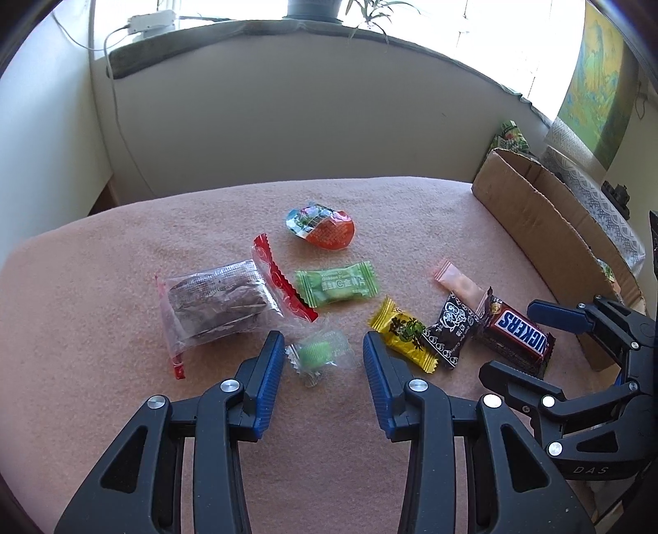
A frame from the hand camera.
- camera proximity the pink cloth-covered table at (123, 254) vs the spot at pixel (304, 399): the spot at pixel (304, 399)
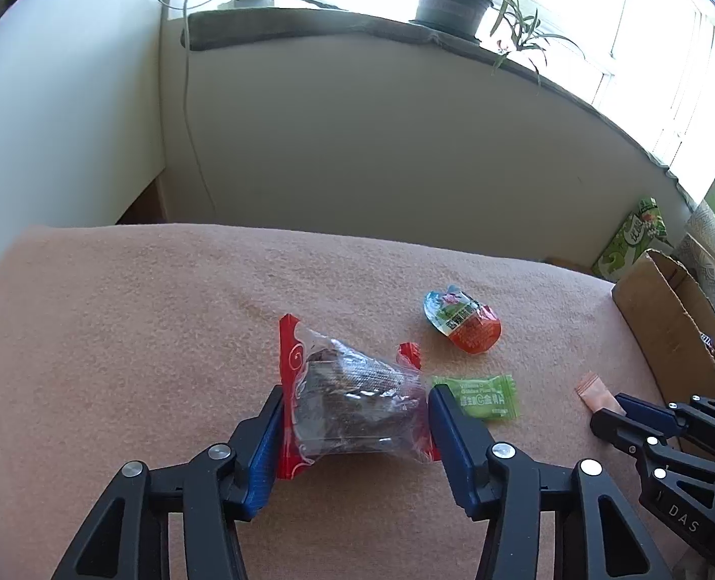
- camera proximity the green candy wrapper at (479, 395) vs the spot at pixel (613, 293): the green candy wrapper at (479, 395)
